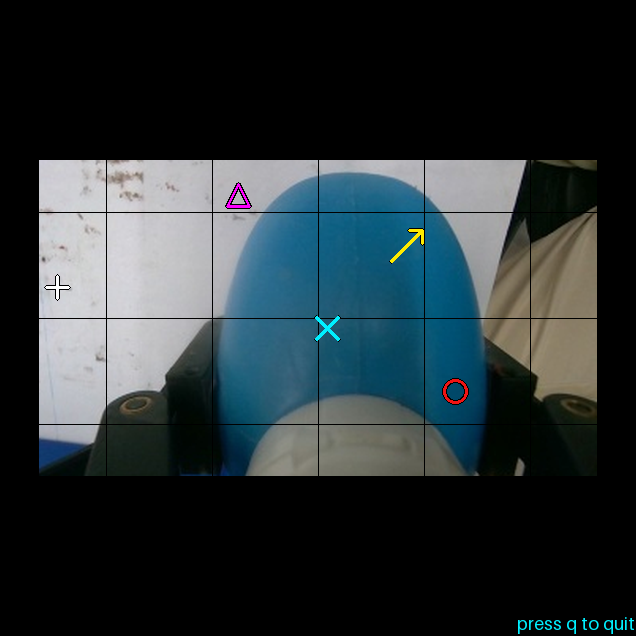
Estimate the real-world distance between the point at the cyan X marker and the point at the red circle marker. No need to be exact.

It comes to 31 millimetres.

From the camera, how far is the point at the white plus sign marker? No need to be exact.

The point at the white plus sign marker sits about 224 millimetres away.

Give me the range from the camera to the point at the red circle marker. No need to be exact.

Roughly 76 millimetres from the viewpoint.

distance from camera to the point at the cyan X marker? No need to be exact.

About 72 millimetres.

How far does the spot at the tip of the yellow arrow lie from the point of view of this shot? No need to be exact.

It's 82 millimetres away.

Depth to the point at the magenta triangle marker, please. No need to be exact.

206 millimetres from the camera.

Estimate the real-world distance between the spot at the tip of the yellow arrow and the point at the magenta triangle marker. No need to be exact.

Around 154 millimetres, point to point.

